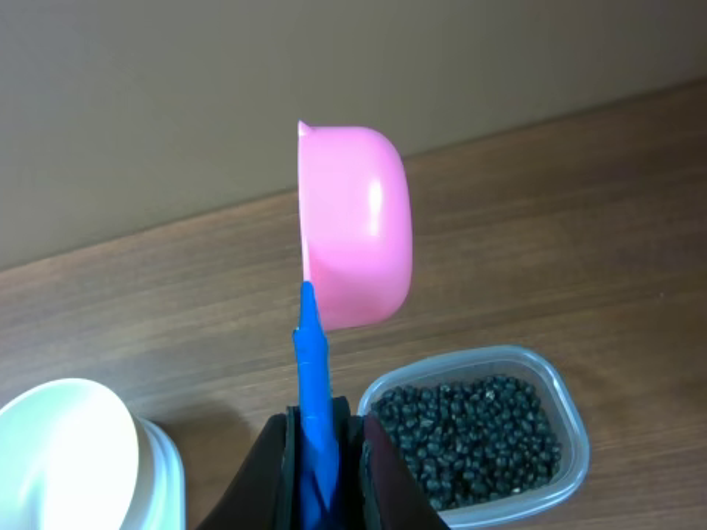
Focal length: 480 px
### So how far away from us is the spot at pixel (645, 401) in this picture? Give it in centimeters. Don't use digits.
forty-two centimetres

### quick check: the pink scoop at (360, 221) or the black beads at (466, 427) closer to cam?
the pink scoop

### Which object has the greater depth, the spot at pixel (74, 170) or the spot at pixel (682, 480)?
the spot at pixel (74, 170)

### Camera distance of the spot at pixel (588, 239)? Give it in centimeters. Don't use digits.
fifty-one centimetres

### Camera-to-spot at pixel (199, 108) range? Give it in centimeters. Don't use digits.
forty-nine centimetres

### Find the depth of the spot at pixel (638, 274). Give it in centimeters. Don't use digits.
forty-eight centimetres

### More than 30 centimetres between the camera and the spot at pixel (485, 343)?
yes

